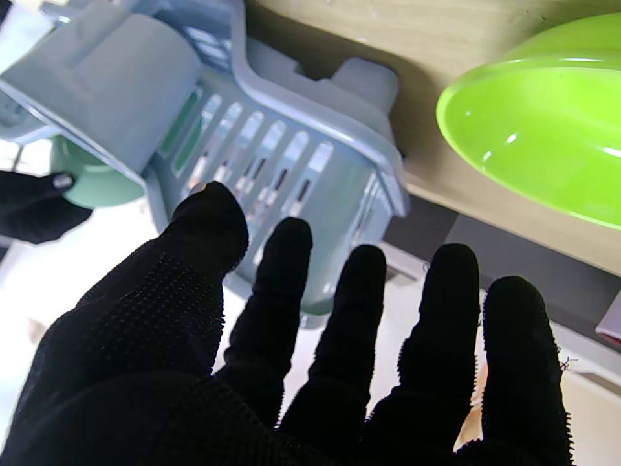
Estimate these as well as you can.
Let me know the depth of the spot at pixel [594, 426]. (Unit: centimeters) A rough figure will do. about 43 cm
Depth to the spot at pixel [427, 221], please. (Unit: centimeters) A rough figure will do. about 62 cm
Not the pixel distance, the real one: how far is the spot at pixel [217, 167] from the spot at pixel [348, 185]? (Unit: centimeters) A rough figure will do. about 10 cm
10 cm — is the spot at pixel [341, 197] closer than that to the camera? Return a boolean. false
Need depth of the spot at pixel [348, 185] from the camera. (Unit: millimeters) about 257 mm
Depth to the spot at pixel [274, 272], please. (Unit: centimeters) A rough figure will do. about 13 cm
